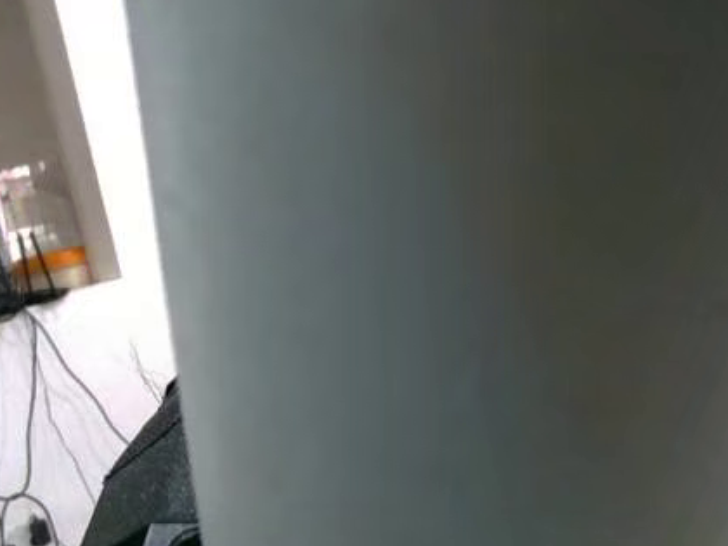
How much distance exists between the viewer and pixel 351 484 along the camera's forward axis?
0.053 meters

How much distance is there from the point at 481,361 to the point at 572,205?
12mm

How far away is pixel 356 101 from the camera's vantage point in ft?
0.140

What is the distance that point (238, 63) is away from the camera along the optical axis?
0.143 ft

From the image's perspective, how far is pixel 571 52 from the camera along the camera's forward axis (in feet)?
0.133

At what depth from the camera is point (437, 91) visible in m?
0.042

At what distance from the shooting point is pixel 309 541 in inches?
2.21

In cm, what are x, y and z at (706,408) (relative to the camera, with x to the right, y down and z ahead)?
(2.4, 0.9, 5.1)

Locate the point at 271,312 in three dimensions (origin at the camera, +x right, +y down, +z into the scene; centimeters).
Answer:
(-0.7, 0.3, 5.0)

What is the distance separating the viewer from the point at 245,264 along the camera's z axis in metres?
0.049

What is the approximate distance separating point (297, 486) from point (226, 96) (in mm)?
30

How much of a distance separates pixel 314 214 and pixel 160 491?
1.60 inches

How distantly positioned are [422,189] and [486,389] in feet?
0.048

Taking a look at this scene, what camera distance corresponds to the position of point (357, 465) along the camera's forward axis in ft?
0.173

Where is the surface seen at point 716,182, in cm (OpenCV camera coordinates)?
(2.2, -0.6, 4.4)

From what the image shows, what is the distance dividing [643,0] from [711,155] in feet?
0.034

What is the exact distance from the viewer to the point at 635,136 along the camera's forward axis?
0.043 metres
